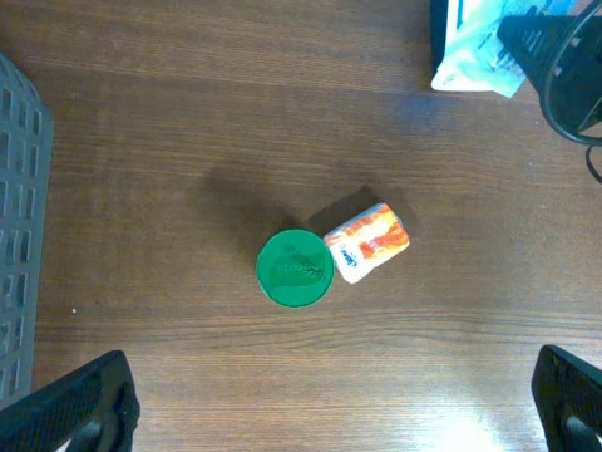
width (the green container at pixel column 294, row 259): 0.063 meters
